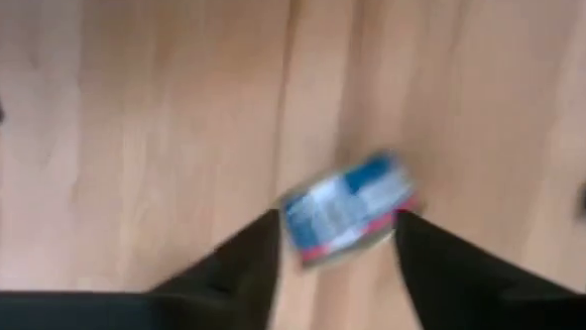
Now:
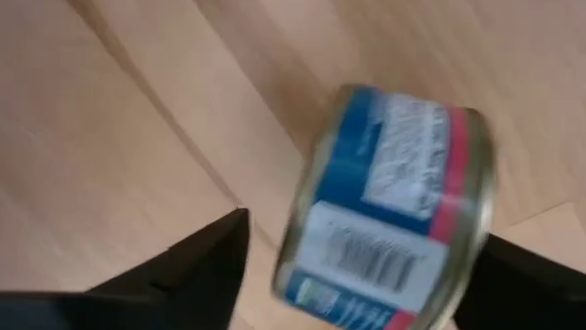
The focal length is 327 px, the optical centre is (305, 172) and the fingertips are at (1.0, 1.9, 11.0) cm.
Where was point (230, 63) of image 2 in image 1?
[334, 106]
